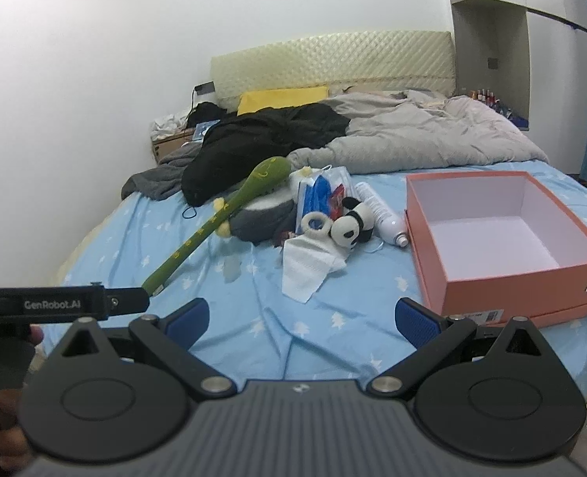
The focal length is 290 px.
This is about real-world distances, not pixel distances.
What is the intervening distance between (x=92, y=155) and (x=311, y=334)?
5.441ft

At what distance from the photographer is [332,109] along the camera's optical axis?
114.5 centimetres

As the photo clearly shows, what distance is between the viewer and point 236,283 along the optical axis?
1.817 feet

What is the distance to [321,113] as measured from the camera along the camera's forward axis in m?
1.12

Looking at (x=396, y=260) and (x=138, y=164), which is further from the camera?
(x=138, y=164)

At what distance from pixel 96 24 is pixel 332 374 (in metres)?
2.14

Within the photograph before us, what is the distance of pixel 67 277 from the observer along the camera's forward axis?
663mm

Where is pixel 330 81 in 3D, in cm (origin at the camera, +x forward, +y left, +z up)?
(185.7, -25.5, 112.1)

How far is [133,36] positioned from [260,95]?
3.529 feet

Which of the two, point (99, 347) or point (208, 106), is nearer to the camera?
point (99, 347)

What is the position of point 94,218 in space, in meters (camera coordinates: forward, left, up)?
(1.411, 1.162, 0.108)

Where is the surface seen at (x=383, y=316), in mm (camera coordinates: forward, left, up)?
(424, -137, -120)

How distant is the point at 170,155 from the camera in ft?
4.19

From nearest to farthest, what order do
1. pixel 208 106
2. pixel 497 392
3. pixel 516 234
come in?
pixel 497 392 < pixel 516 234 < pixel 208 106

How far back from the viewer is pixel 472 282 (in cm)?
28.8

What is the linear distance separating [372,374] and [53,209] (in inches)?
63.24

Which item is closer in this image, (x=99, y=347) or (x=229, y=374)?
(x=99, y=347)

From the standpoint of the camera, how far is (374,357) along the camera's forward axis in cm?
36.6

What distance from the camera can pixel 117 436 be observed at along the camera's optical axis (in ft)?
0.12

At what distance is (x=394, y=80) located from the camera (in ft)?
5.79

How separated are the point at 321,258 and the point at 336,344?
0.18 m

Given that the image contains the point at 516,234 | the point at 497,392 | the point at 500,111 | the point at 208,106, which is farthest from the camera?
the point at 208,106

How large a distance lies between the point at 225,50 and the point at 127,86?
811 millimetres
